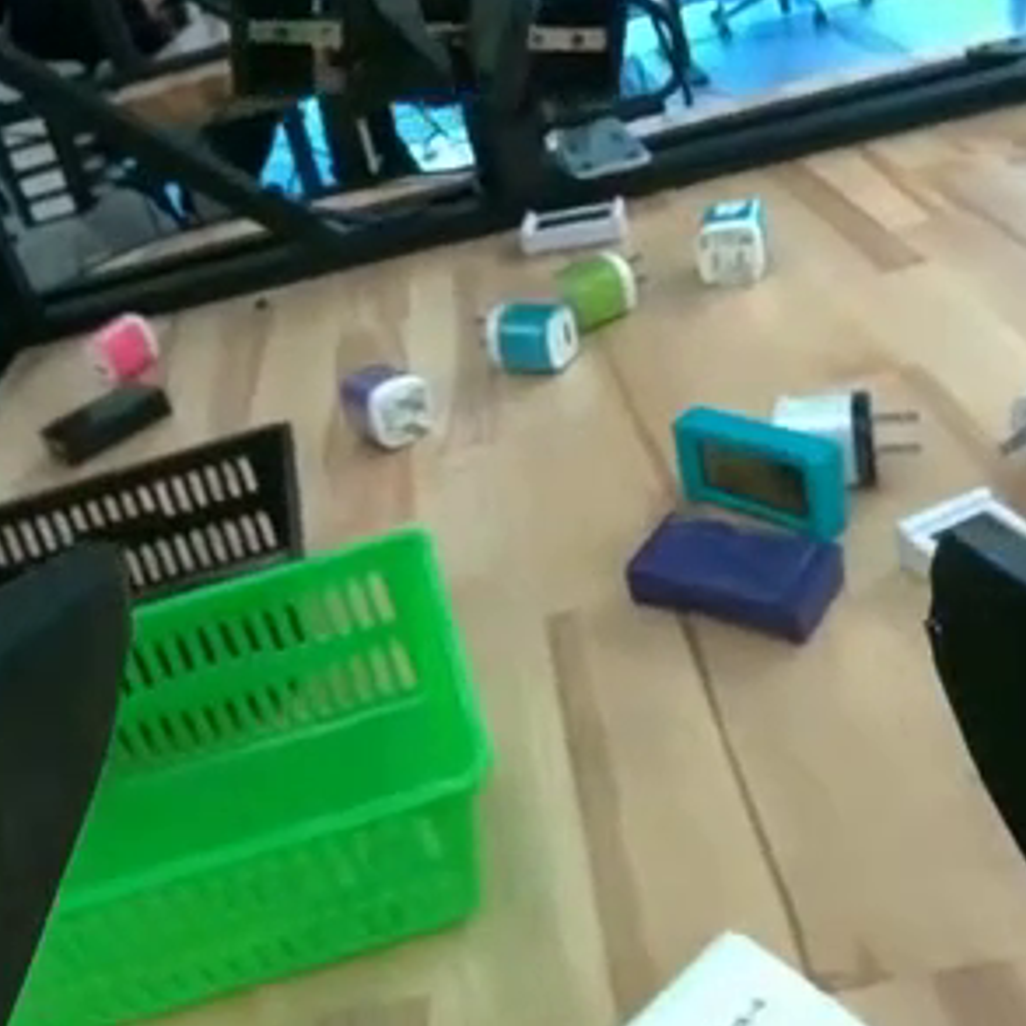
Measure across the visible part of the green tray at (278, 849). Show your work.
Physical span ≈ 11.4 cm
Opposite edges: (163, 599), (275, 979)
Apparent span = √((275 − 163)² + (979 − 599)²) = 396 px
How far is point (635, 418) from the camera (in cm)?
49.7
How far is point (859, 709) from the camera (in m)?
0.321
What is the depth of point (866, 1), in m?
4.427
